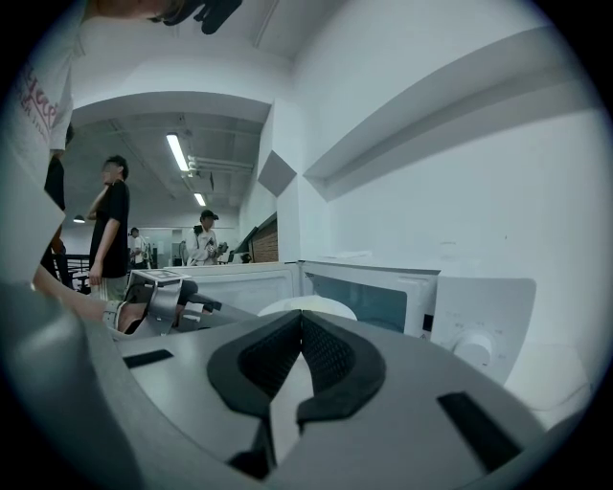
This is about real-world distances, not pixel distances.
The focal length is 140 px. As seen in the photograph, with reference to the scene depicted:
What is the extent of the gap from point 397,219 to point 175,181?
5430mm

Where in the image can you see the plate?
[292,306]

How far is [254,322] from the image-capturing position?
0.085 metres

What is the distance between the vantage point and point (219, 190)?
13.269ft

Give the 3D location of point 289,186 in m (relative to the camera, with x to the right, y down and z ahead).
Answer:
(-0.095, -0.352, 0.902)

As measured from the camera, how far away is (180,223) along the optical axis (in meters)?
4.062

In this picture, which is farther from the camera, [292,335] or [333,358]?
[292,335]

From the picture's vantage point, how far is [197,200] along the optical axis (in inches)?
161.53

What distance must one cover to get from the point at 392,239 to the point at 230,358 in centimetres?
59.8

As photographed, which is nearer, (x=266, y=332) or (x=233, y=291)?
(x=266, y=332)

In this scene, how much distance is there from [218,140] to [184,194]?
3.201m

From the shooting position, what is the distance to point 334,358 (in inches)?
2.69

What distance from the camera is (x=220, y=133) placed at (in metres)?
2.098

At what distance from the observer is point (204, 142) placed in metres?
2.193

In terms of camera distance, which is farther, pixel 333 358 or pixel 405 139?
pixel 405 139

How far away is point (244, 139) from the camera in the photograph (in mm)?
2354

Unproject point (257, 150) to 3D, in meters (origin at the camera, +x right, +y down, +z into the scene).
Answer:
(-1.000, -1.899, 2.699)

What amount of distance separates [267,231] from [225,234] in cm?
331.6
